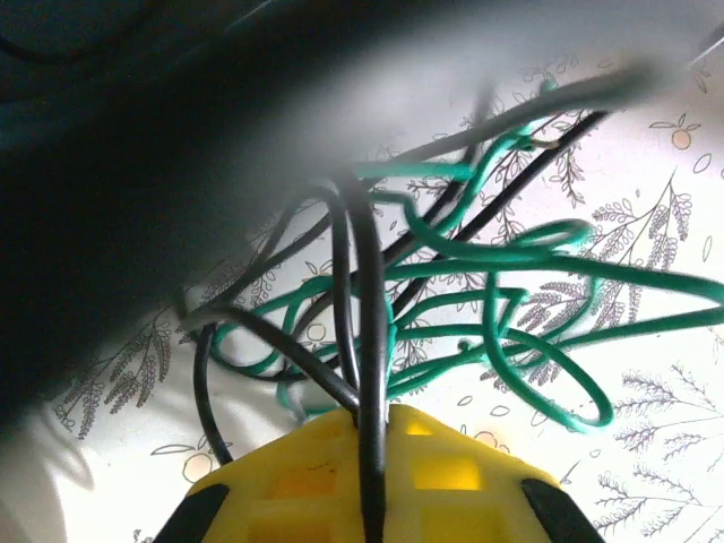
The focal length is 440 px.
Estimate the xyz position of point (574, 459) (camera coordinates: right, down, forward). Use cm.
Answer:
(6.8, 6.1, 14.2)

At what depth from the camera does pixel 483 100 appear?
0.161m

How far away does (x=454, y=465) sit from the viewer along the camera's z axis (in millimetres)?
71

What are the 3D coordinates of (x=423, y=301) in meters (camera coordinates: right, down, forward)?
(0.019, 0.010, 0.145)

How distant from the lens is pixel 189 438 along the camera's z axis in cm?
12.9

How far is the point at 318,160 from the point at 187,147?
43mm

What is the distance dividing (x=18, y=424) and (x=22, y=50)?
0.378ft

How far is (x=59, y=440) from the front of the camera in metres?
0.124

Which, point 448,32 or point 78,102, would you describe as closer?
point 78,102

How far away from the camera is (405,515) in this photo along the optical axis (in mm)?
57

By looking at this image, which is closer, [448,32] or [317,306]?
[317,306]

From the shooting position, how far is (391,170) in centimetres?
15.1

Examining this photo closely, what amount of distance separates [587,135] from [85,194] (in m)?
0.175

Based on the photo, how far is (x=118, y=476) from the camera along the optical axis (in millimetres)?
125

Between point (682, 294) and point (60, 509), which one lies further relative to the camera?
point (682, 294)

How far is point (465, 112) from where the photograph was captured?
0.523ft

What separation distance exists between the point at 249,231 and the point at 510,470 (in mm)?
105
